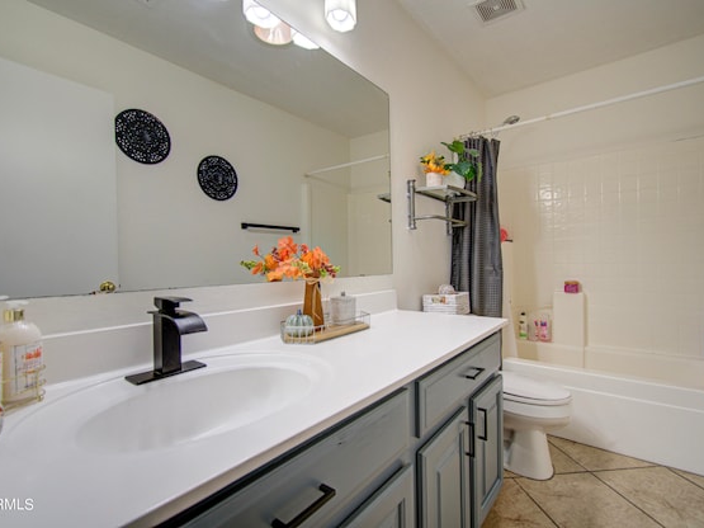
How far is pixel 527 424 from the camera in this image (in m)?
1.59

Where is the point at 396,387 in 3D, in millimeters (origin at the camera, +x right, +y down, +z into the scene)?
(95, 265, 713)

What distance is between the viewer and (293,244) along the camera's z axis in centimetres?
115

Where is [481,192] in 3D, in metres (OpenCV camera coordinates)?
(0.86, -0.48, 2.22)

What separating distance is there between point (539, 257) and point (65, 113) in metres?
2.98

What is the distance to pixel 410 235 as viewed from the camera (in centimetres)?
190

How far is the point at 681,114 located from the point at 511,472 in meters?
2.54

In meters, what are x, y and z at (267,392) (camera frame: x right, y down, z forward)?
(-0.21, 0.32, 0.84)

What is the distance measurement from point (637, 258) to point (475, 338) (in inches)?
82.5

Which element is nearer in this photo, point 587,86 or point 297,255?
point 297,255

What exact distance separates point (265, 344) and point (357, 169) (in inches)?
35.7

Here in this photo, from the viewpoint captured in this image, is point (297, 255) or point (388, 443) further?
point (297, 255)

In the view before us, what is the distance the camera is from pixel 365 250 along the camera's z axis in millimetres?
1589

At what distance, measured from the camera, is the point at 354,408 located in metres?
0.60

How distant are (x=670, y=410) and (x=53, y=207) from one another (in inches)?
101

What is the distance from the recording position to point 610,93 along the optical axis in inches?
96.5

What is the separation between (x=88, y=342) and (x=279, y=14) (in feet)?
3.96

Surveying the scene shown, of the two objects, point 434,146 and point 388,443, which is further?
point 434,146

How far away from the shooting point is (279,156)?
1212mm

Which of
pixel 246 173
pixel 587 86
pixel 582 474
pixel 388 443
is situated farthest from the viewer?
pixel 587 86

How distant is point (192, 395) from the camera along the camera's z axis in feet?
2.47

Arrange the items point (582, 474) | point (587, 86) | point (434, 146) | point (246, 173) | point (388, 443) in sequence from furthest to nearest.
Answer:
1. point (587, 86)
2. point (434, 146)
3. point (582, 474)
4. point (246, 173)
5. point (388, 443)

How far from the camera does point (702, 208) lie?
85.5 inches
